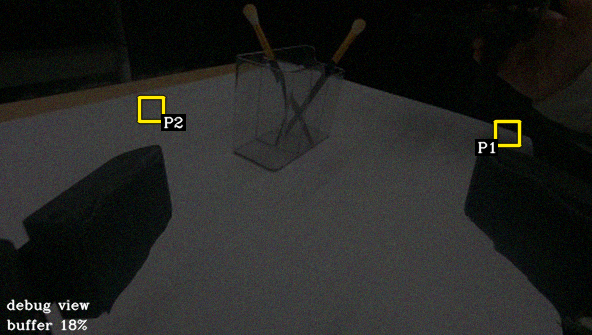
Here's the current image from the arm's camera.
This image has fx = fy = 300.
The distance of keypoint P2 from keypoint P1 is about 55 centimetres.
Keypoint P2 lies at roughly 39 centimetres from the camera.
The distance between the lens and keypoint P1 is 50 centimetres.
